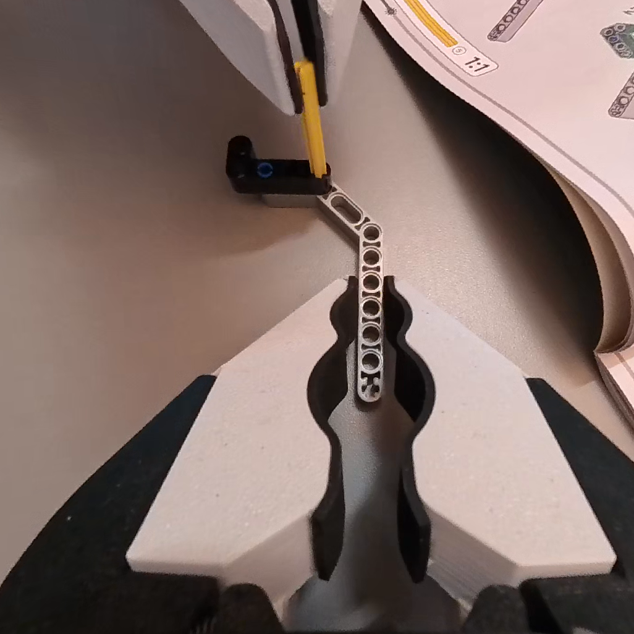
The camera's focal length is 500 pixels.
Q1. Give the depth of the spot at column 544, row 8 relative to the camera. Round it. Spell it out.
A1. seventeen centimetres

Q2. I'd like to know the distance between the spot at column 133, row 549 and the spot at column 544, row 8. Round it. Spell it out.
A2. twenty centimetres

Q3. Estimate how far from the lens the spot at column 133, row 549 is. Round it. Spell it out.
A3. seven centimetres

